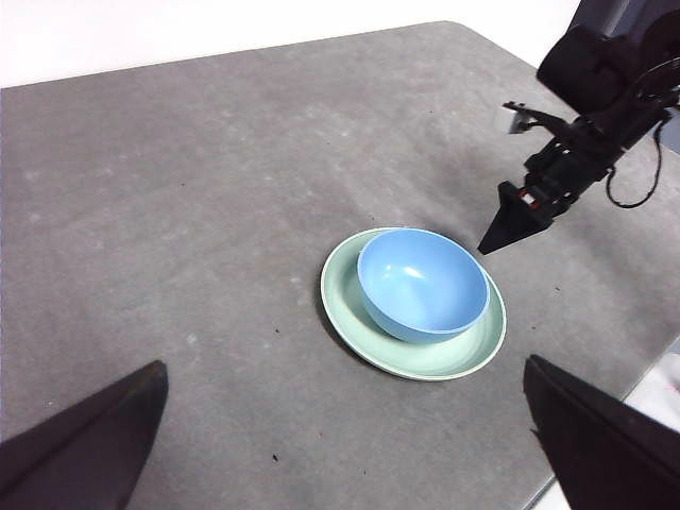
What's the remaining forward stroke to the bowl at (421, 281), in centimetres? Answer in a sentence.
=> Along the tool axis, the bowl at (421, 281) sits beyond the tool tip by 39.0 cm.
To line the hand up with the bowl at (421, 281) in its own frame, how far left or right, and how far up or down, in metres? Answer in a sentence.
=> Aligning the claw with the bowl at (421, 281) in gripper coordinates takes 0.081 m to the right and 0.144 m down.
